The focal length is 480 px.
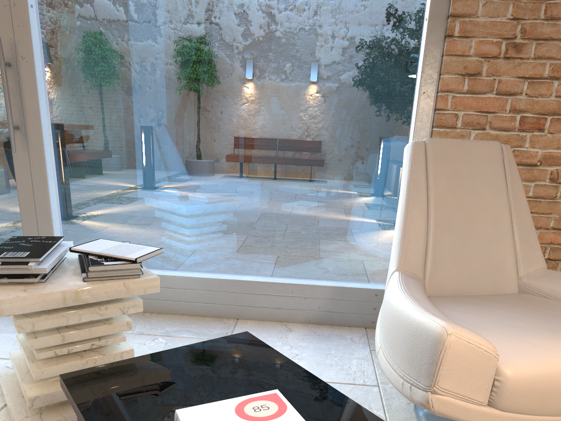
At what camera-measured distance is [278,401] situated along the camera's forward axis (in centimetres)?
106

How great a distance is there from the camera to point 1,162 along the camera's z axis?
8.61 feet

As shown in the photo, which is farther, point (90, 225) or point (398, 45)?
point (90, 225)

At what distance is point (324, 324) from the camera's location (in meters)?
2.56

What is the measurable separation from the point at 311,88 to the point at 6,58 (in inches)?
57.6

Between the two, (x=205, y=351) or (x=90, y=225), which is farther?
(x=90, y=225)

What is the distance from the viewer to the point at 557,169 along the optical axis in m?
2.32

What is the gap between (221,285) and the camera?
8.43 ft

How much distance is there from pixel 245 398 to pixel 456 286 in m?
1.16

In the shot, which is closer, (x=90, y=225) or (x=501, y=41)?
(x=501, y=41)

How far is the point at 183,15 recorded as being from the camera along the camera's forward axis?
8.03 ft

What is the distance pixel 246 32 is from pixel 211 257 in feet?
3.61

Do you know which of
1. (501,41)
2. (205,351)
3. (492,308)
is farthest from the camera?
(501,41)

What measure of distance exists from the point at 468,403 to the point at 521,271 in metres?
0.89

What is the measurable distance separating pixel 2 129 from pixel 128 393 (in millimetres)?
1969

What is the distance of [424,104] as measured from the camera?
236 cm

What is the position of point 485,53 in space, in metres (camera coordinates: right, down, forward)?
(0.90, -0.67, 2.28)

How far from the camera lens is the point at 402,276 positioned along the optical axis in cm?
175

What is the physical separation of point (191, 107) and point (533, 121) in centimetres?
160

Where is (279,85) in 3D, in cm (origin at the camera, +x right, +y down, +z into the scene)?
(0, -59, 246)

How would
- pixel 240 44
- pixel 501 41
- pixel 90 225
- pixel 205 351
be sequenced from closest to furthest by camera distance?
1. pixel 205 351
2. pixel 501 41
3. pixel 240 44
4. pixel 90 225

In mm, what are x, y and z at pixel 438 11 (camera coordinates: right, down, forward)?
(690, -851, 2299)

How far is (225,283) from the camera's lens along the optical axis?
2567mm
